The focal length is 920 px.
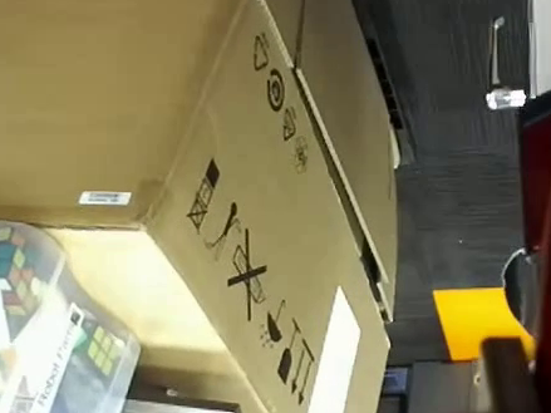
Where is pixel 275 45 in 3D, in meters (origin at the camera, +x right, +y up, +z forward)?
(0.003, 0.189, 1.128)

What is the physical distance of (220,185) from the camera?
0.974 meters

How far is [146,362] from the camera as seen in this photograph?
1.018 metres

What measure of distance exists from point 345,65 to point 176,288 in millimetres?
641

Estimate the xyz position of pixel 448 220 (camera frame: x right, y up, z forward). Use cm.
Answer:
(42.2, -3.2, 222.6)

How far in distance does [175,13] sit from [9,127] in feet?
0.685

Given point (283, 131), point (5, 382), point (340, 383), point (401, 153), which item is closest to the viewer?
point (5, 382)

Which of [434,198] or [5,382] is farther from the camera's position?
[434,198]

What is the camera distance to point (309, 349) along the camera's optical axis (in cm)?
119.3

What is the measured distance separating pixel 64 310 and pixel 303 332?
0.356 m

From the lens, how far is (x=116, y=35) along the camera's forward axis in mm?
1037

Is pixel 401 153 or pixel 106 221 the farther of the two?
pixel 401 153

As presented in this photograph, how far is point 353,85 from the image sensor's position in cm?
147.5

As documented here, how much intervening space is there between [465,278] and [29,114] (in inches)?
64.55

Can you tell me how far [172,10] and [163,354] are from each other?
1.207 ft

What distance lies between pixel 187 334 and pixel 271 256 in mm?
167

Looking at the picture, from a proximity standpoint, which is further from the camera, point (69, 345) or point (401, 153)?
point (401, 153)

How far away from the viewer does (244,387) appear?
1.028m

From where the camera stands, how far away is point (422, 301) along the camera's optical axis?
2544 millimetres

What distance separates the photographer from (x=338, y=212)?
1308 mm

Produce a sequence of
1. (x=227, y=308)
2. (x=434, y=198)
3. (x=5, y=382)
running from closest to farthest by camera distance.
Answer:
1. (x=5, y=382)
2. (x=227, y=308)
3. (x=434, y=198)

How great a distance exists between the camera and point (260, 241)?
105.7 cm

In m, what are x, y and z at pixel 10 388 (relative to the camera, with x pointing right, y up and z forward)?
(-0.225, -0.159, 0.834)
